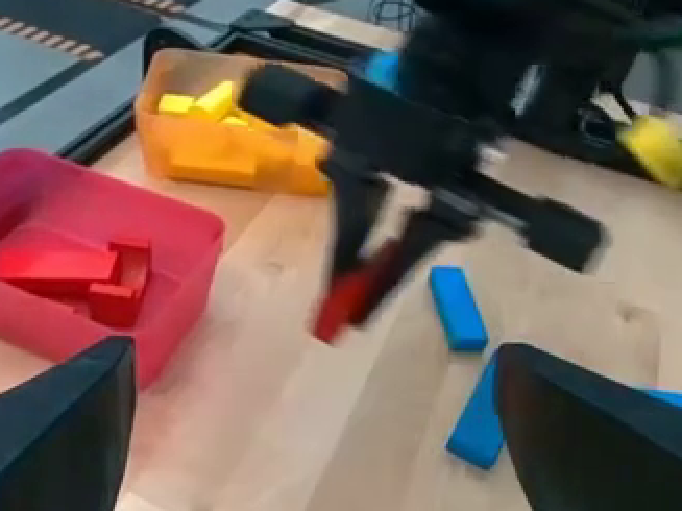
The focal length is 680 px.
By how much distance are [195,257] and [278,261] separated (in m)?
0.082

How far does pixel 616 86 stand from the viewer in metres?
0.736

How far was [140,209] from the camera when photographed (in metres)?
0.473

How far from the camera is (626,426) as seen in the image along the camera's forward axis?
0.080 m

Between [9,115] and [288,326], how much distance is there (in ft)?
5.939

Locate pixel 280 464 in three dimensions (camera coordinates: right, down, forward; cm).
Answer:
(-3.7, 12.5, 40.3)

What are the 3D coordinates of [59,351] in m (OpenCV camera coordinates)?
(-0.179, 0.061, 0.411)

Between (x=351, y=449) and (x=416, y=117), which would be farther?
(x=351, y=449)

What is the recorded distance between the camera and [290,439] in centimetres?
41.7

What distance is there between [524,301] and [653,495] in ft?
1.616

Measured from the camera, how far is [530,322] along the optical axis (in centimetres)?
53.8

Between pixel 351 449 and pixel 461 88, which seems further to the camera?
pixel 351 449

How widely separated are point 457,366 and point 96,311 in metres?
0.254

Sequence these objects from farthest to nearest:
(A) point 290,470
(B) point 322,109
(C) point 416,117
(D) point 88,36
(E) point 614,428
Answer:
1. (D) point 88,36
2. (A) point 290,470
3. (B) point 322,109
4. (C) point 416,117
5. (E) point 614,428

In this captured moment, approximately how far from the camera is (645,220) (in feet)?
2.202

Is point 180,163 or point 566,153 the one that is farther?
point 566,153

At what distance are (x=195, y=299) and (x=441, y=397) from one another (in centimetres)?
17.8

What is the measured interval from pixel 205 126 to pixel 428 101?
34.3cm

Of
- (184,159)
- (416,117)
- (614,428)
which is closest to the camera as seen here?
(614,428)

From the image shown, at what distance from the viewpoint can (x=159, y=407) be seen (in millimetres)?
414

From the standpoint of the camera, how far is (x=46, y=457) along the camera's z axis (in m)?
0.069

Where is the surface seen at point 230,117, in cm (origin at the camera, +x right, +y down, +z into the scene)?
(-10.3, -12.7, 61.7)

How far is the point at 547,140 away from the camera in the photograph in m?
0.738
